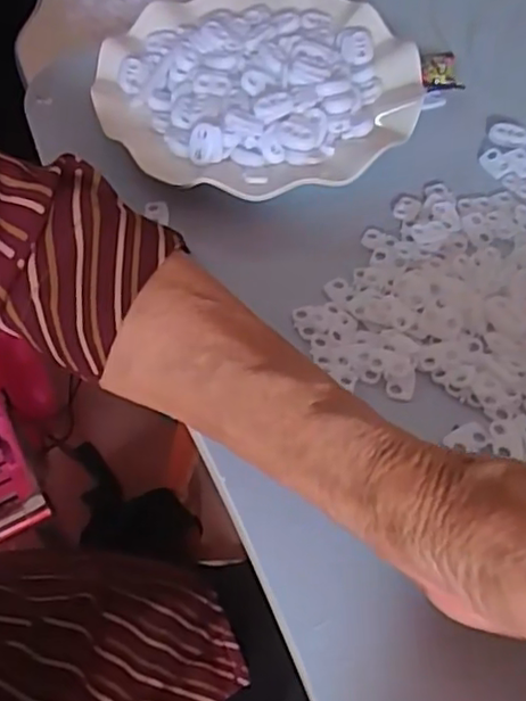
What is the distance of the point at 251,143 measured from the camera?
364mm

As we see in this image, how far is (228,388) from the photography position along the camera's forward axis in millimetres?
244

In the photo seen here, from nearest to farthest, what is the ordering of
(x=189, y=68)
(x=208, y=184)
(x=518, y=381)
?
(x=518, y=381) → (x=208, y=184) → (x=189, y=68)

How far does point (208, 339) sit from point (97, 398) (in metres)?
1.117

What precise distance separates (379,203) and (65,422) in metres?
0.807

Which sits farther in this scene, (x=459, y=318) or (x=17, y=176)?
(x=459, y=318)

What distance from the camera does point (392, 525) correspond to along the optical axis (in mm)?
207

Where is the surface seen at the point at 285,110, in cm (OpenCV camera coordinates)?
(1.2, -12.6, 36.4)

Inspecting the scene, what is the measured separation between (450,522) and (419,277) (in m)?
0.159

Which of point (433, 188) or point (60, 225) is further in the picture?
point (433, 188)

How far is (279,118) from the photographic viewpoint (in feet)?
1.187

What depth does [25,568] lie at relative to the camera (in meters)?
0.433

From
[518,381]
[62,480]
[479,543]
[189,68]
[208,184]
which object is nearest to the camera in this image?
[479,543]

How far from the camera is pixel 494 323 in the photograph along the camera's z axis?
0.313 meters

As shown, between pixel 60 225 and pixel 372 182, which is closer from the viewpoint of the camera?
pixel 60 225

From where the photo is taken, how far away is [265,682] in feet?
1.550

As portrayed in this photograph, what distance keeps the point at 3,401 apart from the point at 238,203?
71.1 cm

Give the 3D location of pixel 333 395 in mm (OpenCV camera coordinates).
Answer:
(23, 15, 232)

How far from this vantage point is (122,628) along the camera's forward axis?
416 millimetres

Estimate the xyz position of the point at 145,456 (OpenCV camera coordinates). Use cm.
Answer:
(-17.8, 16.1, 107.2)

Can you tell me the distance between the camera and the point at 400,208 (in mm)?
359

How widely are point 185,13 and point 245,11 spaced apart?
0.038 m

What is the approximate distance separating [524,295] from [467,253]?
0.124 ft
